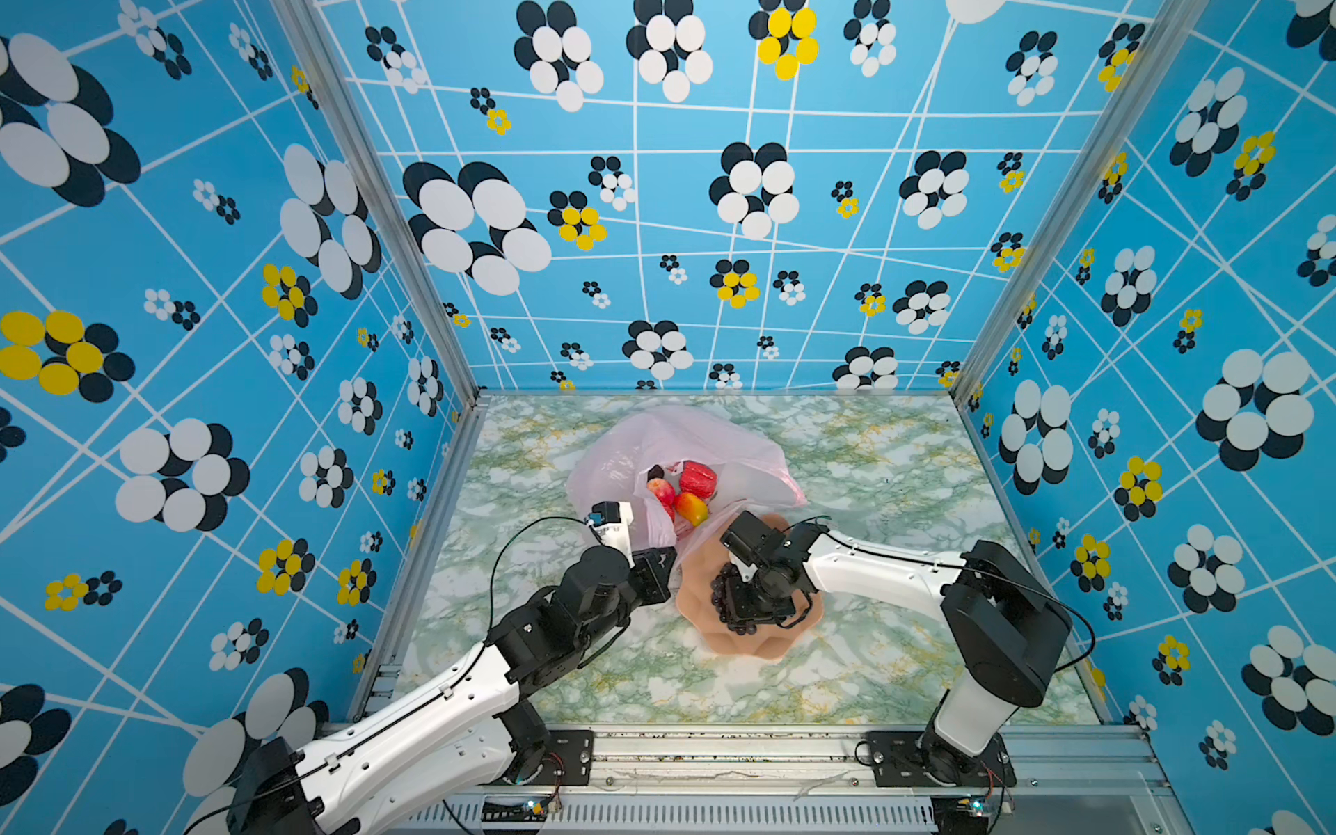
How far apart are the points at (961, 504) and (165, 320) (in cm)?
124.0
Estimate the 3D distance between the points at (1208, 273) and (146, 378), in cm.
125.7
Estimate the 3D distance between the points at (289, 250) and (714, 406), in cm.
81.1
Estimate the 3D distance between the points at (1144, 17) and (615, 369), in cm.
104.1
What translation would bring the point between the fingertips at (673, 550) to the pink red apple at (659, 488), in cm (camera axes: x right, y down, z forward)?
-3.0, -6.9, 23.8
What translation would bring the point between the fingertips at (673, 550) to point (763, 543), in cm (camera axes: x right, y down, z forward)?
12.7, -1.9, -4.5
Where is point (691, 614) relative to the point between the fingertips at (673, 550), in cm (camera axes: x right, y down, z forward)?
2.9, 13.5, 11.3
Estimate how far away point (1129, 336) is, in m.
0.798
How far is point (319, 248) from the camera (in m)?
0.765
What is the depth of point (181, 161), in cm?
55.1
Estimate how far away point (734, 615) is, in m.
0.763
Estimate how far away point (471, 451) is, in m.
1.132
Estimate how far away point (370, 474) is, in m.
0.905
